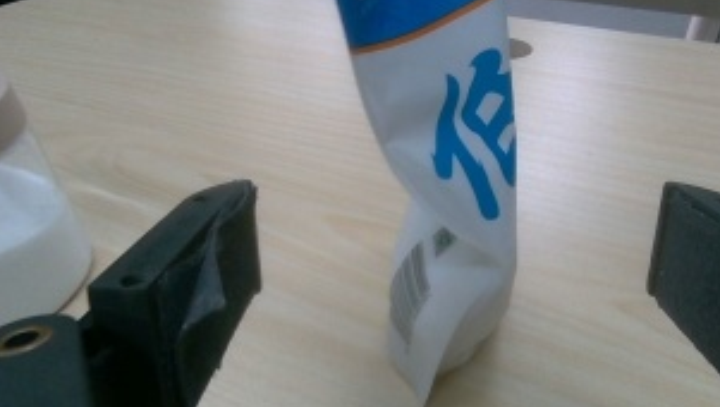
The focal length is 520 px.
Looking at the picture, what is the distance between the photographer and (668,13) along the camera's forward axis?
1.219 meters

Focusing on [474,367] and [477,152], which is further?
[474,367]

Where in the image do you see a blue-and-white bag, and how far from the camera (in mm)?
[443, 125], 127 mm

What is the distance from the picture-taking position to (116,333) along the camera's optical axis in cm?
6.8

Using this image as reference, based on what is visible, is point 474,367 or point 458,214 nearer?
point 458,214

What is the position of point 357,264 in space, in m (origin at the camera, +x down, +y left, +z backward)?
(0.028, 0.000, -0.243)

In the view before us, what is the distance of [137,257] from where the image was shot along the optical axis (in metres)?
0.073

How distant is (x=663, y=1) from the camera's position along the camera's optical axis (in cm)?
120.0

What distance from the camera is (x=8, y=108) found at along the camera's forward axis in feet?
0.657

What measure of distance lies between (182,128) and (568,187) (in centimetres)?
24.4

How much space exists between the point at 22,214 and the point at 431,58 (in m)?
0.178

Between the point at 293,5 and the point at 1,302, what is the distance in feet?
1.302

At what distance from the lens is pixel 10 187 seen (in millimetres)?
204

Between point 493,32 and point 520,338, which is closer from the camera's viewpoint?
point 493,32

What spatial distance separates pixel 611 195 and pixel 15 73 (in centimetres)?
45.7

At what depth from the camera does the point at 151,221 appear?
27.7cm

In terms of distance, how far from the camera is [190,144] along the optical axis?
1.083 ft

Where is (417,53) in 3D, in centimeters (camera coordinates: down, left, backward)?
(-3.5, -1.3, -11.8)
